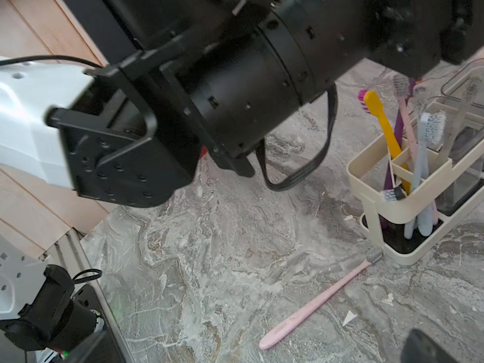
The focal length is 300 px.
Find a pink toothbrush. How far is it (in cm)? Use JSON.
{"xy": [278, 333], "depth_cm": 36.7}
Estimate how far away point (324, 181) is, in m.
0.504
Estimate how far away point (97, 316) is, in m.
0.491
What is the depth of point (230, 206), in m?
0.558
